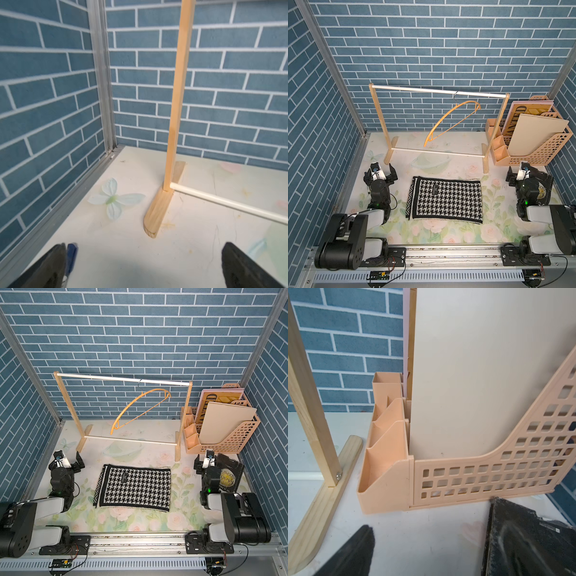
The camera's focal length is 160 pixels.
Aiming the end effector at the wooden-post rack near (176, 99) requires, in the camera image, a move up.
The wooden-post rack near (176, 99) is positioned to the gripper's right.
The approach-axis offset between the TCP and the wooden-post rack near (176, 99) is 19.8 centimetres.
